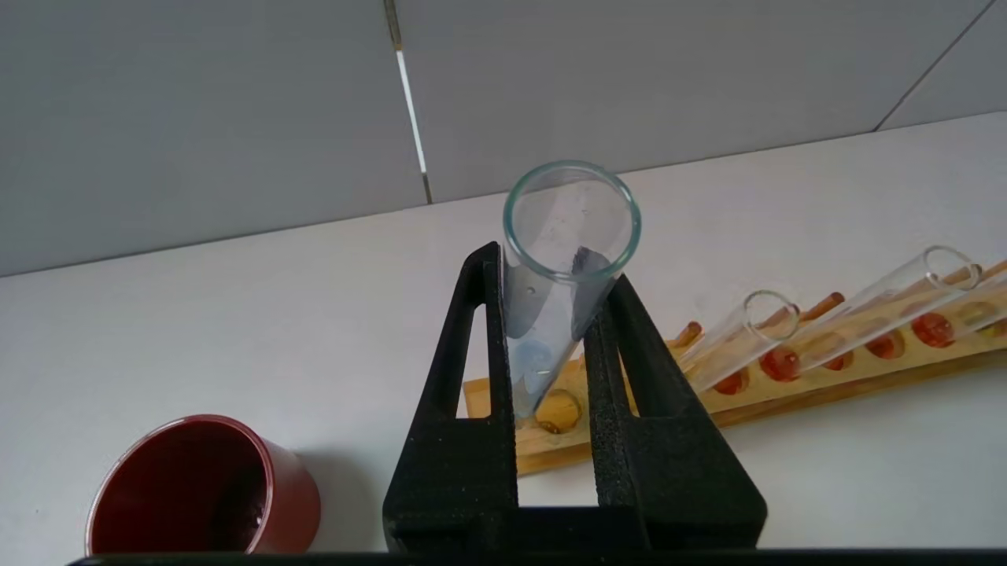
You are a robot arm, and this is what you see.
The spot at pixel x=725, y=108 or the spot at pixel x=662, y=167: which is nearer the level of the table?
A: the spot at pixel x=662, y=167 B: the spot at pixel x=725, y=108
A: the spot at pixel x=662, y=167
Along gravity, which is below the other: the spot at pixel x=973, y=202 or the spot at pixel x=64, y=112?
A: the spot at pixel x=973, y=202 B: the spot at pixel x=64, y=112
A: the spot at pixel x=973, y=202
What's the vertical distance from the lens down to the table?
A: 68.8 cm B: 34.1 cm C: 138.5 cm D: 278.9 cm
B: 34.1 cm
